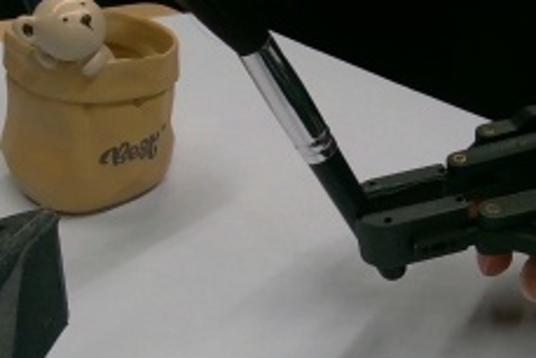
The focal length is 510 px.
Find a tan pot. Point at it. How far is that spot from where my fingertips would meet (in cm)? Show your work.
Where the fingertips would meet: pixel (299, 240), depth ≈ 11.4 cm
Tan pot: pixel (87, 139), depth ≈ 22.4 cm
Ahead = object depth - fingertip depth = 22.4 - 11.4 = 11.0 cm
Right of the fingertips ≈ -8.4 cm
Down from the fingertips ≈ -3.7 cm
Total distance = sqrt(ahead^2 + right^2 + down^2) = sqrt(11.0^2 + (-8.4)^2 + (-3.7)^2) = 14.3 cm
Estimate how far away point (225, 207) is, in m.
0.277
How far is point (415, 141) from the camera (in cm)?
38.8
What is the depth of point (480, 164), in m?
0.196
